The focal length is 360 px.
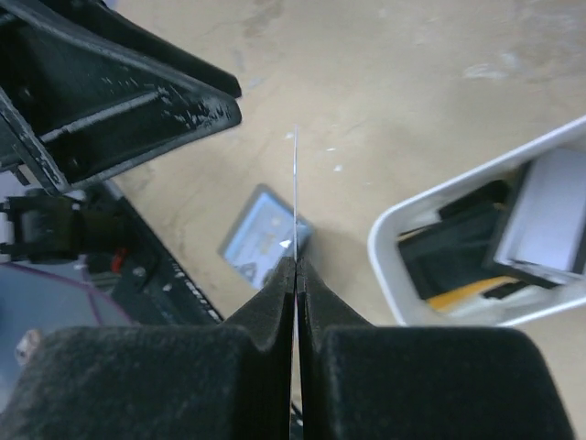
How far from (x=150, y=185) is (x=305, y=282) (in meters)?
0.47

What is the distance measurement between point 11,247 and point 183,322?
8.33 inches

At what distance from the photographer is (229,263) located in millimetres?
442

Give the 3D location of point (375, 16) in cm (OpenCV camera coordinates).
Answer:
(7.7, -20.8, 35.6)

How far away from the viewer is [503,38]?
0.30m

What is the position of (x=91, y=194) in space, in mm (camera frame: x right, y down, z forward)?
(-329, -48, 564)

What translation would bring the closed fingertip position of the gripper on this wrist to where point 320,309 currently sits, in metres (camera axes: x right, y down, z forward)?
(0.006, 0.005, -0.060)

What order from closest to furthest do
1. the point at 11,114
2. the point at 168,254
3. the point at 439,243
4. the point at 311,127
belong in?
1. the point at 11,114
2. the point at 439,243
3. the point at 311,127
4. the point at 168,254

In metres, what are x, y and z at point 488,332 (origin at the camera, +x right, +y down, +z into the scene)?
(0.018, 0.010, 0.034)

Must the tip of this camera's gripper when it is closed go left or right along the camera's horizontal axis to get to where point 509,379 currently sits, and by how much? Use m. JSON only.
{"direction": "right", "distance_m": 0.020}

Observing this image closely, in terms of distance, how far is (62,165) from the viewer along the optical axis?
0.485 feet

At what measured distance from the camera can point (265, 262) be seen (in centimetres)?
40.0

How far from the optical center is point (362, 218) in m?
0.36

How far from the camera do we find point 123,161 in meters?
0.16

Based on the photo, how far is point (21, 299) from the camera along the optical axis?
0.70 meters

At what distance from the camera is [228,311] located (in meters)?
0.44

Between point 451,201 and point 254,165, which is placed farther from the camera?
point 254,165

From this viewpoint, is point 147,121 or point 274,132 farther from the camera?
point 274,132

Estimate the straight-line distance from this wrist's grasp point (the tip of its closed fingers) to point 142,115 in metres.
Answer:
0.09

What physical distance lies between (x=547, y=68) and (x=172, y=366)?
14.03 inches

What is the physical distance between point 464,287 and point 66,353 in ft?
1.01

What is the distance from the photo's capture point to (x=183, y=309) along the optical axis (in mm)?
474

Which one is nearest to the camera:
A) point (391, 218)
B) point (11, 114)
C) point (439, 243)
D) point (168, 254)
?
point (11, 114)

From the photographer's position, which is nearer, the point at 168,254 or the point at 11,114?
the point at 11,114

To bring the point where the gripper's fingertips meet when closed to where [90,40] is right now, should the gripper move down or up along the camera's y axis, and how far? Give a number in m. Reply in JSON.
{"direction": "up", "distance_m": 0.085}

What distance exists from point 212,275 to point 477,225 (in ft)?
1.01

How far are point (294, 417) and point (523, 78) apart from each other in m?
0.32
